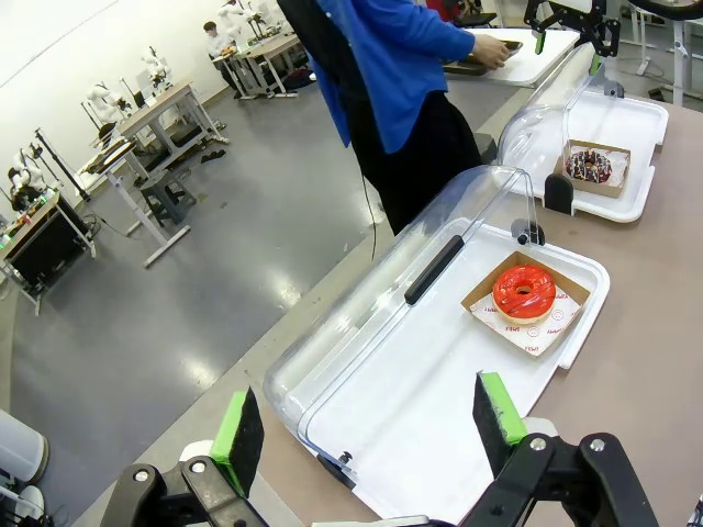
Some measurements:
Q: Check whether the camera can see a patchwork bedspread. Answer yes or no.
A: no
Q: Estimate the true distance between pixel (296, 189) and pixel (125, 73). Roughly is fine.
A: 3.6 m
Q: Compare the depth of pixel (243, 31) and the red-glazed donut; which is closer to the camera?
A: the red-glazed donut
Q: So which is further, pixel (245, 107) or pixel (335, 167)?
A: pixel (245, 107)
